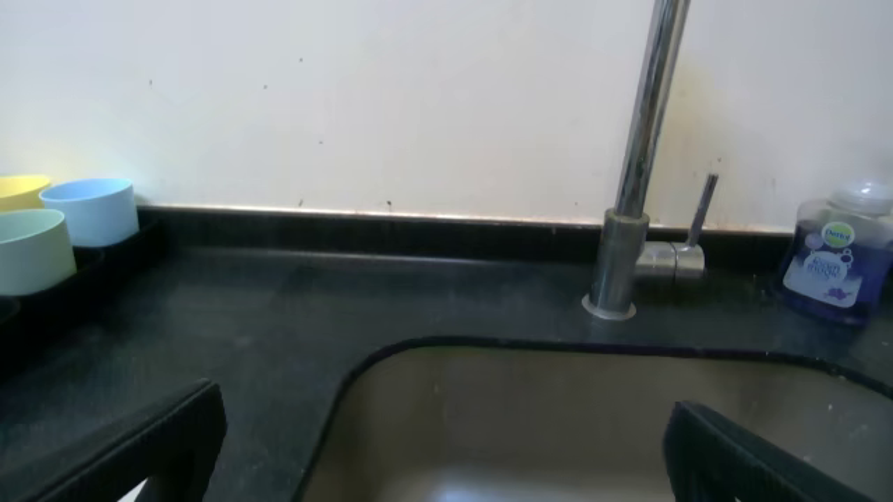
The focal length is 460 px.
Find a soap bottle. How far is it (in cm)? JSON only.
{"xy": [835, 258], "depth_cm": 40.4}
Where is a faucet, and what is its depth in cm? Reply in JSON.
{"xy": [635, 181], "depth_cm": 37.9}
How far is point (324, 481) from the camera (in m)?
0.284
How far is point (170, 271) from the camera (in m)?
0.493
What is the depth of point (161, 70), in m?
0.474
